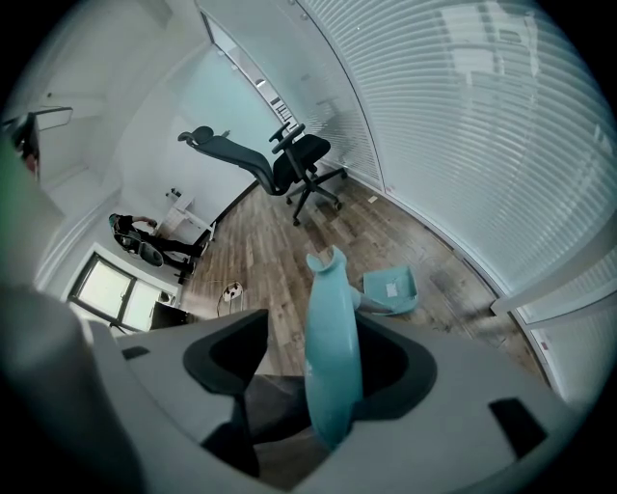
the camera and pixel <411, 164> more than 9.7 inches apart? Yes.
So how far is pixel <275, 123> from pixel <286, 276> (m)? Approximately 2.433 metres.
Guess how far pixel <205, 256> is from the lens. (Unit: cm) Approximately 221.7 centimetres.
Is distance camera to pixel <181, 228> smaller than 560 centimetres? Yes.
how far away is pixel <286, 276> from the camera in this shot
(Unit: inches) Approximately 41.6 inches.
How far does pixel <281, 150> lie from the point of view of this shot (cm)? Approximately 229.9 centimetres.
